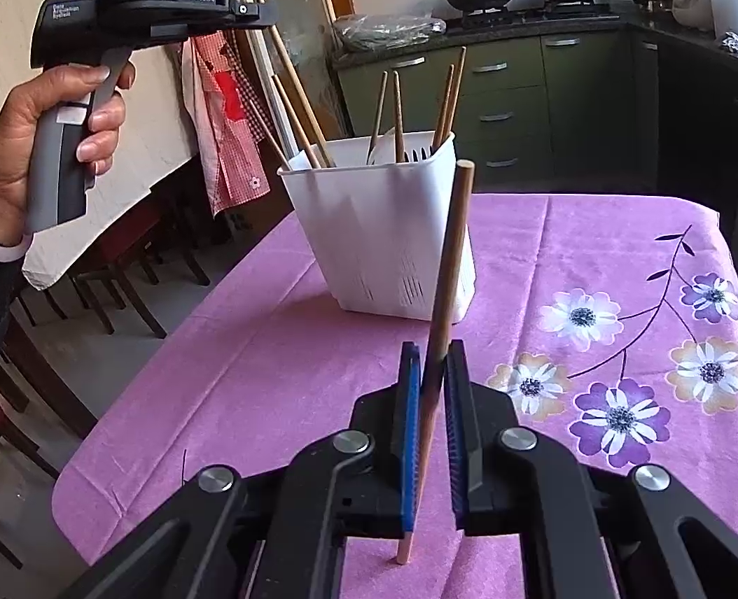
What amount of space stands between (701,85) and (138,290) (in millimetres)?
2724

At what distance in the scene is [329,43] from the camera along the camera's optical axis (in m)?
1.68

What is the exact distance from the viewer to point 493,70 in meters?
1.52

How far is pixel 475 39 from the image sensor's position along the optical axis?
1458 mm

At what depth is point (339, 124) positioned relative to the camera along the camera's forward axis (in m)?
1.77

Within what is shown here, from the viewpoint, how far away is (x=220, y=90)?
116.7 cm

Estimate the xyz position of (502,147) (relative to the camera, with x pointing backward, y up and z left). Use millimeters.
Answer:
(-1745, 666, -578)

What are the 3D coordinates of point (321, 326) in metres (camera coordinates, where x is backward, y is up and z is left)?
(-0.429, -0.027, 0.048)

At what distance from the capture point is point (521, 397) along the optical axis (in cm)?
29.8

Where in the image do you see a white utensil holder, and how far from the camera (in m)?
[384, 231], 0.334 m

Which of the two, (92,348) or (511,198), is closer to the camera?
(511,198)

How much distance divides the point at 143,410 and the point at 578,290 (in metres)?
0.45

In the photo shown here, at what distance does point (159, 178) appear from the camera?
46.32 inches

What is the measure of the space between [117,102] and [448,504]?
0.32m

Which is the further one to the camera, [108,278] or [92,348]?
[92,348]

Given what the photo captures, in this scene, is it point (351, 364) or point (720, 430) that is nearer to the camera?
point (720, 430)

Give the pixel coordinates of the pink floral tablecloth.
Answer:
(569, 283)

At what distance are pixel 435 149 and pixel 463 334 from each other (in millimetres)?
158

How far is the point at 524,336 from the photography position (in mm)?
339
